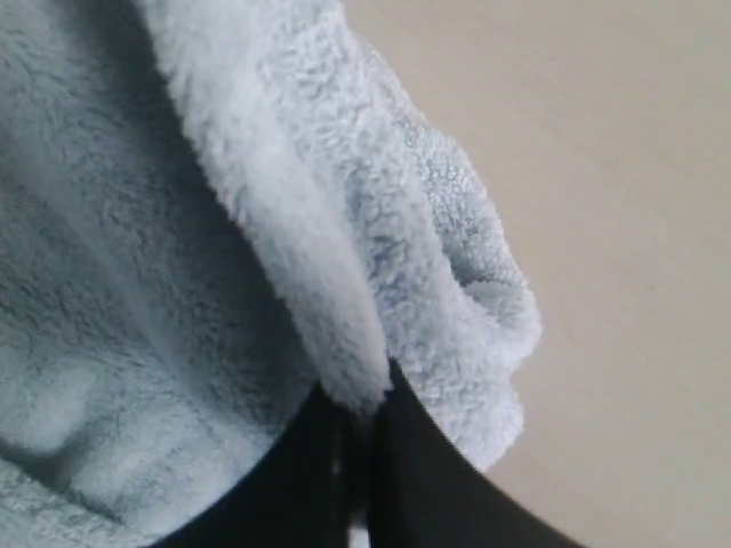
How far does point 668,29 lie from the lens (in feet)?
0.728

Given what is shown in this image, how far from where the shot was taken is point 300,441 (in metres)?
0.083

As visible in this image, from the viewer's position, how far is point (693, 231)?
0.632 feet

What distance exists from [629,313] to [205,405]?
5.29 inches

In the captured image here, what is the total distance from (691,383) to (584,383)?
33mm

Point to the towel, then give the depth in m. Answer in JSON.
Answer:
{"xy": [173, 227], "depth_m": 0.129}

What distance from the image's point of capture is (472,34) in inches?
8.72

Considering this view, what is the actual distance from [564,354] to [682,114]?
0.103 m

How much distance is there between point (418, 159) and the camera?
0.170 metres

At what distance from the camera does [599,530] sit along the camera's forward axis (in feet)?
0.531

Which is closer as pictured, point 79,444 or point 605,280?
point 79,444

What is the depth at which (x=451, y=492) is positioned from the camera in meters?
0.071

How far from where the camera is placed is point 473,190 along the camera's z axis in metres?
0.174

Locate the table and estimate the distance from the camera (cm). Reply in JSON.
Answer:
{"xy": [617, 227], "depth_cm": 19.4}

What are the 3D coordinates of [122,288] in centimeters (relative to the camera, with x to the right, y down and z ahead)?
(-5.6, 0.8, 13.1)

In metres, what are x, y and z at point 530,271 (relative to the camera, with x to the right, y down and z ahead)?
(0.056, 0.007, 0.189)

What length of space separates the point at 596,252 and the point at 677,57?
89 mm

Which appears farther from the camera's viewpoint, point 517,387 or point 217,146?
point 517,387
